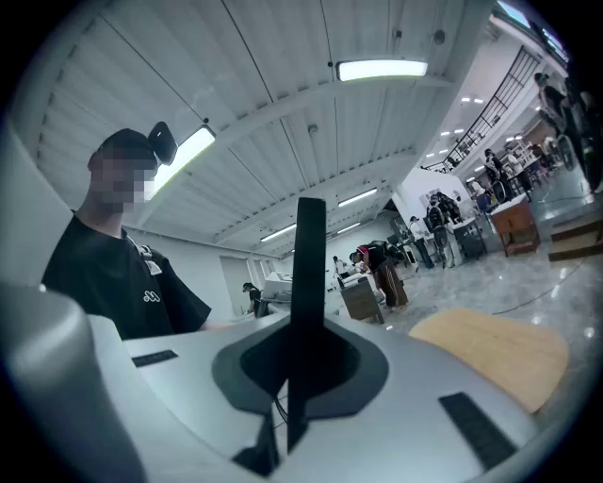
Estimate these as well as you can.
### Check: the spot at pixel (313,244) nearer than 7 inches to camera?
yes

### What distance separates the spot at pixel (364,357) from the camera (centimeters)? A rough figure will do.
5 centimeters

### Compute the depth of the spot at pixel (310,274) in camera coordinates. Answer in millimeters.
78 millimeters

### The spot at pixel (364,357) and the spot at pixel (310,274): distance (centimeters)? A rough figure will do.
5 centimeters

